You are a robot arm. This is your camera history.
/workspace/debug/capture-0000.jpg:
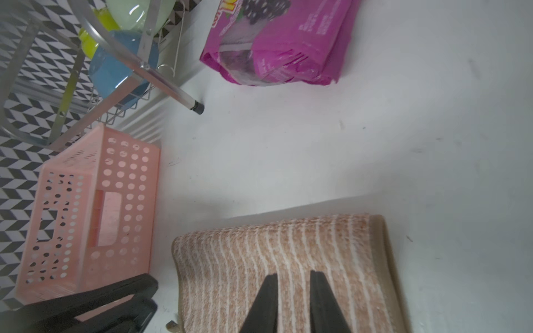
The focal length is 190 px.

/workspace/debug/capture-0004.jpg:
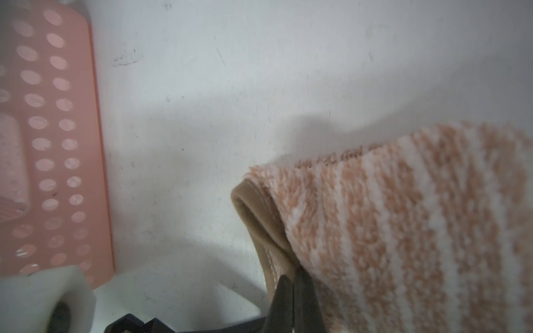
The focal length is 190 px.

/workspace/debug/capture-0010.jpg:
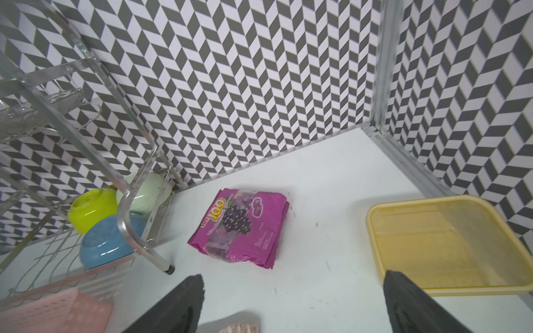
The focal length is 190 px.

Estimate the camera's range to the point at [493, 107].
289 mm.
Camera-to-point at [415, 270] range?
286 mm.
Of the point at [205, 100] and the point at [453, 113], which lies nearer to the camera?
The point at [453, 113].
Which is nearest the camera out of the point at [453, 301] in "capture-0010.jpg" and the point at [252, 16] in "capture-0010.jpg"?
The point at [453, 301] in "capture-0010.jpg".
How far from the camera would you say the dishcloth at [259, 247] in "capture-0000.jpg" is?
180 mm.
